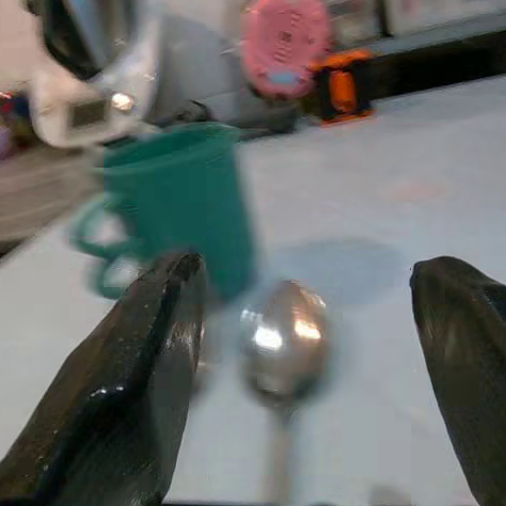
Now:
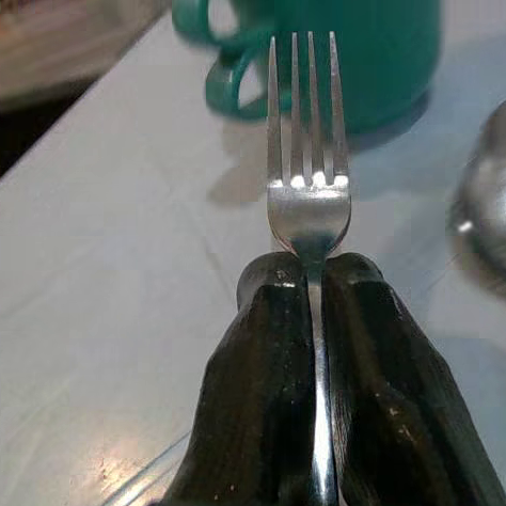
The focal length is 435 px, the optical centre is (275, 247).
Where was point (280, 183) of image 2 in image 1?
hidden
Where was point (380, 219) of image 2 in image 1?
[220, 357]
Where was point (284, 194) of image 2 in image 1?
hidden
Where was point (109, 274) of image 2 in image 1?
[36, 401]
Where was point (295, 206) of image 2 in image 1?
hidden
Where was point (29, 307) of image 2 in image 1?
out of view
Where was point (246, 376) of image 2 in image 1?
on the gripper
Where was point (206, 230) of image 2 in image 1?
hidden
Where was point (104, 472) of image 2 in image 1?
out of view
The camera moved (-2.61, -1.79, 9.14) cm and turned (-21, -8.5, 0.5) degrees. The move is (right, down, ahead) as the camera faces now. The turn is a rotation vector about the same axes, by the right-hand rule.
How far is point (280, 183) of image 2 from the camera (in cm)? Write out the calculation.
In image 1: hidden, so can't triangulate
Estimated depth ≈ 11.7 cm
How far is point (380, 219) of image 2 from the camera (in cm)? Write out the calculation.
In image 1: (220, 357)
Lens distortion: small
Without the rotation = (220, 357) rotated by (21, 8.5, -0.5) degrees = (286, 195)
Shift in x = 286 − 380 = -94 px
Pixels from centre = 286 − 275 = 11 px
Depth = (focal length × move right − pixels from centre × move ahead) ÷ shift = (435 × (-2.61) − 11 × 9.14) ÷ (-94) = (-1135.35 − 100.54) ÷ (-94) = -1235.89 ÷ (-94) = 13.1 cm
